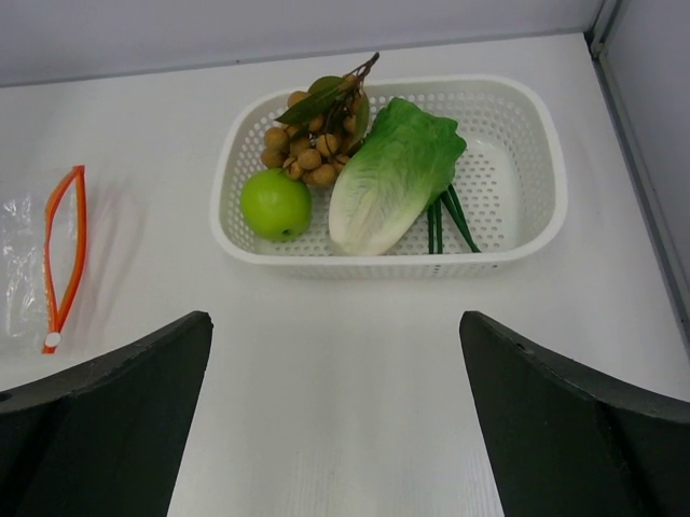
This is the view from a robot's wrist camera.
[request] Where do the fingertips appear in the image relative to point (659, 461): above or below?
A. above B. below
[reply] A. above
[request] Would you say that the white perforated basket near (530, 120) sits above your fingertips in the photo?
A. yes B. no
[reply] A. yes
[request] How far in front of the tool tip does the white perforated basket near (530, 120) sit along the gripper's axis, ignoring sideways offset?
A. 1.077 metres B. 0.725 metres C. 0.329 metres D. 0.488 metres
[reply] C. 0.329 metres
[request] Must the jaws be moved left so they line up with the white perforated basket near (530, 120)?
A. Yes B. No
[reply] B. No
